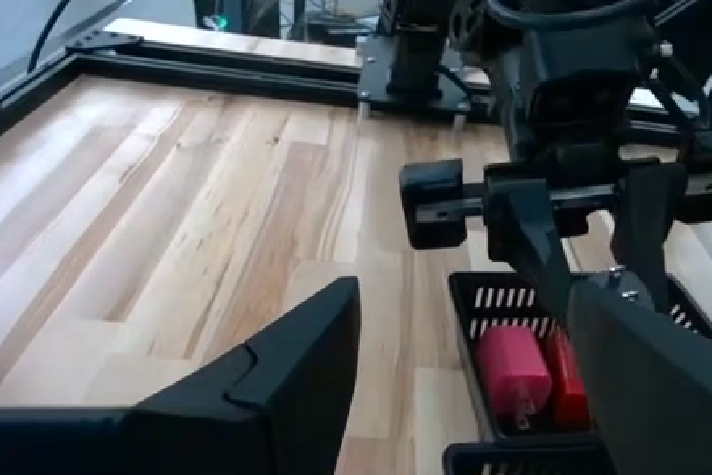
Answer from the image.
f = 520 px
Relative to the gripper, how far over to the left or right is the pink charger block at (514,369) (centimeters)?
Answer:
4.3 cm to the right
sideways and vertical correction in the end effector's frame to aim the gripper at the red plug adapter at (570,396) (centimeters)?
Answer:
7.6 cm to the right / 14.0 cm down
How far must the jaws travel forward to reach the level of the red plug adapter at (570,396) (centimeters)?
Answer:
~14.8 cm
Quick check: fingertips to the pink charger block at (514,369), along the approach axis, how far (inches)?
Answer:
~5.9 in
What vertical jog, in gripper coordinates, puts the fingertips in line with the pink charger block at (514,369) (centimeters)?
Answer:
12.3 cm down
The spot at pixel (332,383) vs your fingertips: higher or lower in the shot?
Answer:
lower
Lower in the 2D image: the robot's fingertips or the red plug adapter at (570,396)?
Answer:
the red plug adapter at (570,396)
